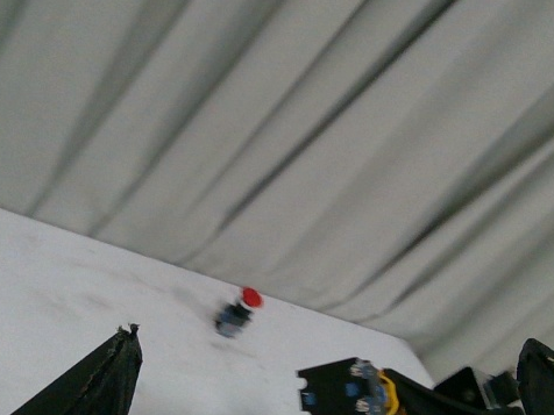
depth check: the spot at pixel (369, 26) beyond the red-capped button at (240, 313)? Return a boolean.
False
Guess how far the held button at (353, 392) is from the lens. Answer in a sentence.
I'd estimate 231 millimetres.
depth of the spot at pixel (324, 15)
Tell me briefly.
Looks like 537 millimetres.
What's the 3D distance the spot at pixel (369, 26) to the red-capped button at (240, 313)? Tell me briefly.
416 millimetres
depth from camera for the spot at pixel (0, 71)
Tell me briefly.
Maybe 472 millimetres.
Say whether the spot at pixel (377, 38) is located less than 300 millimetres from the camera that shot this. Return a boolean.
False
